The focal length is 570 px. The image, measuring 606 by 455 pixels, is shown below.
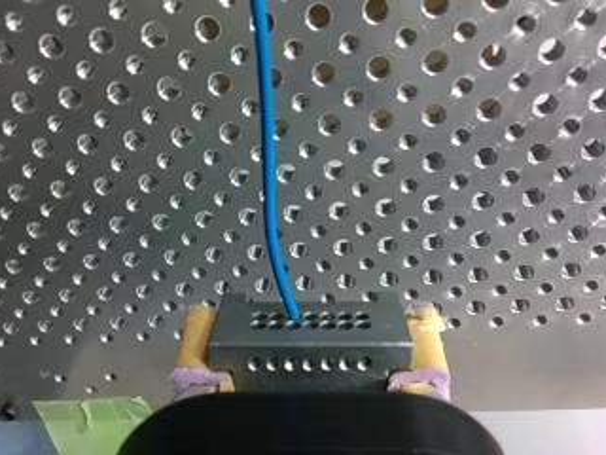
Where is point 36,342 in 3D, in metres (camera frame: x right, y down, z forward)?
(-0.143, 0.062, 0.308)

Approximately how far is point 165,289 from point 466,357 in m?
0.16

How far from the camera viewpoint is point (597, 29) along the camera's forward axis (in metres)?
0.20

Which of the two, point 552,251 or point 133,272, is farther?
point 133,272

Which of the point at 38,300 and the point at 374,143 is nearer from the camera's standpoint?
the point at 374,143

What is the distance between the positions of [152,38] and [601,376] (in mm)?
266

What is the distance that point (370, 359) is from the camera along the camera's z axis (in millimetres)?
112

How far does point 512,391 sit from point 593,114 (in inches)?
6.16

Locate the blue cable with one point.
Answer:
[271,171]

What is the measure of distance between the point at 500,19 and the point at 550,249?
0.11m

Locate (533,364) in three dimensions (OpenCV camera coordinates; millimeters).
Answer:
(118, 70, 291)

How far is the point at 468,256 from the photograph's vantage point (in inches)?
10.15

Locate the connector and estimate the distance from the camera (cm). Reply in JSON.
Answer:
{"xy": [309, 344], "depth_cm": 11.0}

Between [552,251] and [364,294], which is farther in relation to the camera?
[364,294]

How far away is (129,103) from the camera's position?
0.23 m

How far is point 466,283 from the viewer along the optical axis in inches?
10.47

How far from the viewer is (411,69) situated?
21.0 centimetres

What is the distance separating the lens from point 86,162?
0.794ft

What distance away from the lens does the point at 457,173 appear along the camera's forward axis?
0.768 feet
